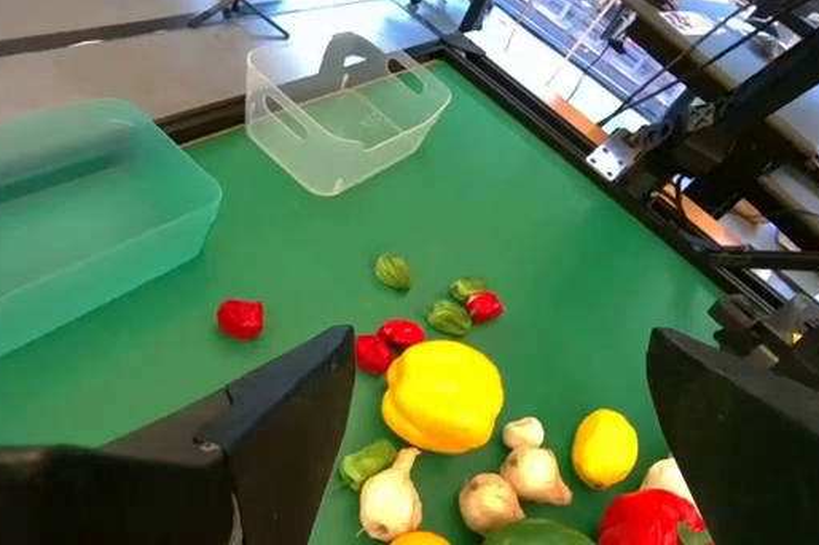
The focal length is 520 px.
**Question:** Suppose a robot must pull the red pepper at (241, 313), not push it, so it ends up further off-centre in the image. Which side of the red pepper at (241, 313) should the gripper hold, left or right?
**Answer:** left

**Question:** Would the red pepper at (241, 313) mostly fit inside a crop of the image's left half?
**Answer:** yes

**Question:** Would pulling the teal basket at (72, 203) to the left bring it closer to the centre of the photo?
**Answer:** no

